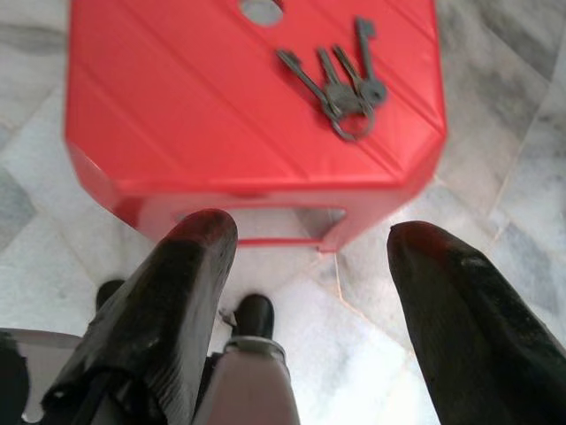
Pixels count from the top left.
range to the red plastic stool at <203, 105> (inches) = 9.5
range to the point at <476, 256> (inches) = 2.8
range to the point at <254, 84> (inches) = 9.7
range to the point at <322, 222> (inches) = 26.9
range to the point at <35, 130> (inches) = 26.5
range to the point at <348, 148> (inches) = 9.8
